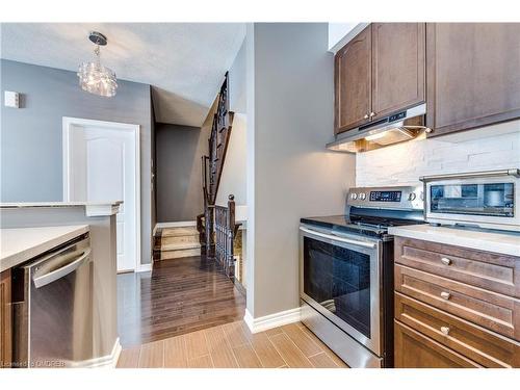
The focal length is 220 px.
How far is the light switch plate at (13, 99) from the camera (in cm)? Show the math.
Edges: (12, 91), (12, 107)
True size ~ 20.0 cm
Apparent size = 107 - 91 = 16 px
Distance = focal length * true size / apparent size = 220 * 20.0 / 16 = 275.0 cm
